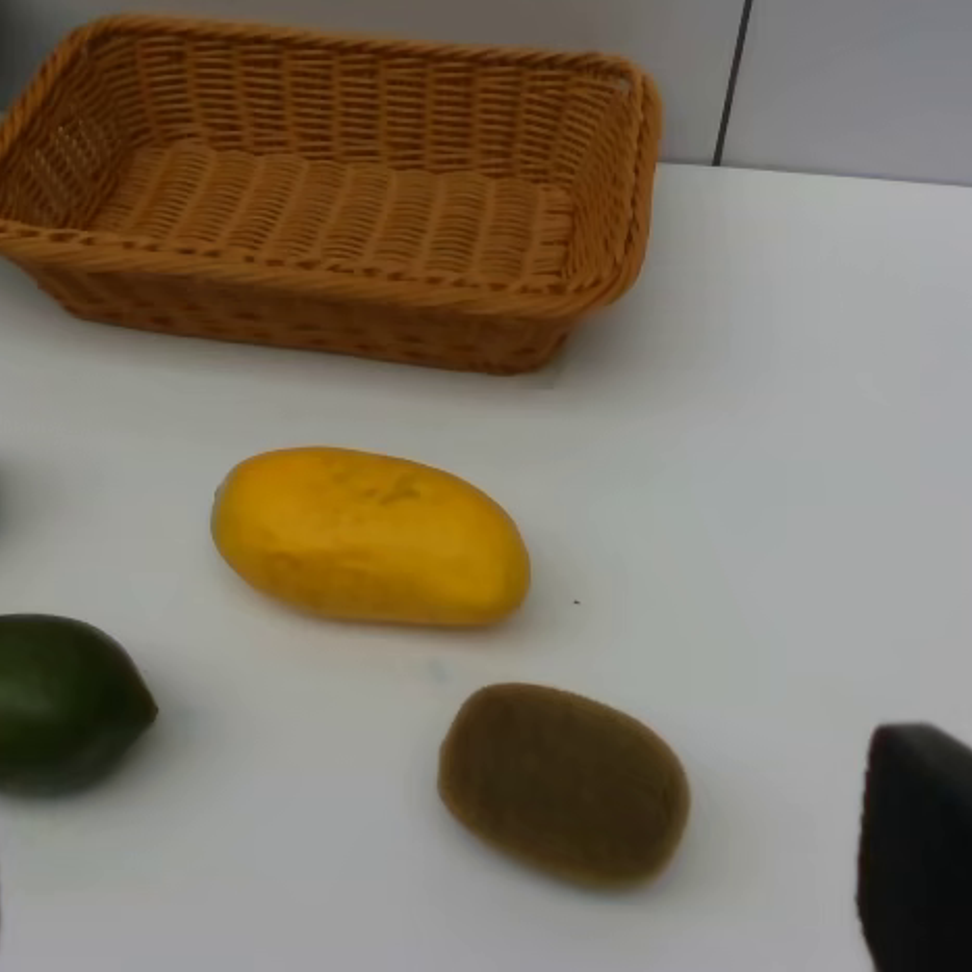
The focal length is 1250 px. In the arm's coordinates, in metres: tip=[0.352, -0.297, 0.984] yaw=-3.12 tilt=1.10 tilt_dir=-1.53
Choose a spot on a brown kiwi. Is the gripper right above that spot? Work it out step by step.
Brown kiwi: pixel (550, 775)
Where the gripper would land: below the image
Gap right in the image ≈ 0.035 m
Gap up in the image ≈ 0.125 m
Image right, in the arm's axes = (cos(yaw), sin(yaw)) = (cos(-3.12), sin(-3.12)) = (-1.000, -0.022)
Image up, in the arm's axes = (-sin(yaw), cos(yaw)) = (0.022, -1.000)
Move = gap right * image right + gap up * image up = 0.035 * (-1.000, -0.022) + 0.125 * (0.022, -1.000) = (-0.032, -0.126) m
Goal = tip + move = (0.352, -0.297) + (-0.032, -0.126) = (0.320, -0.423) m
Length of the move = sqrt((-0.032)^2 + (-0.126)^2) = 0.130 m
Lined up (within 0.02 m)? 0.130 >= 0.02, so no
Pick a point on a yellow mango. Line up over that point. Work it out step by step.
Yellow mango: pixel (342, 533)
Where the gripper would land: below the image
Gap right in the image ≈ -0.030 m
Gap up in the image ≈ 0.215 m
Image right, in the arm's axes = (cos(yaw), sin(yaw)) = (cos(-3.12), sin(-3.12)) = (-1.000, -0.022)
Image up, in the arm's axes = (-sin(yaw), cos(yaw)) = (0.022, -1.000)
Move = gap right * image right + gap up * image up = -0.030 * (-1.000, -0.022) + 0.215 * (0.022, -1.000) = (0.035, -0.214) m
Goal = tip + move = (0.352, -0.297) + (0.035, -0.214) = (0.387, -0.511) m
Length of the move = sqrt(0.035^2 + (-0.214)^2) = 0.217 m
Lined up to begin with (within 0.02 m)? 0.217 >= 0.02, so no
